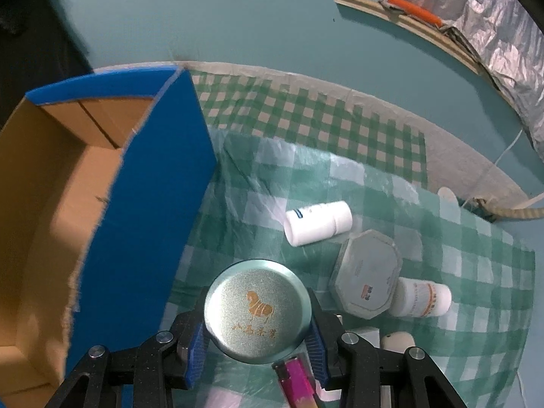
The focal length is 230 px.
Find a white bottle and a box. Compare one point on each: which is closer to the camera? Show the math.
White bottle: at (313, 223), depth: about 16.3 cm
Box: at (97, 172), depth: about 20.8 cm
Compare the depths: 16.3 < 20.8
Closer: white bottle
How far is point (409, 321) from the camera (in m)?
0.167
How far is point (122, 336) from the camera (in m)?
0.108
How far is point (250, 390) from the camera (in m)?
0.157
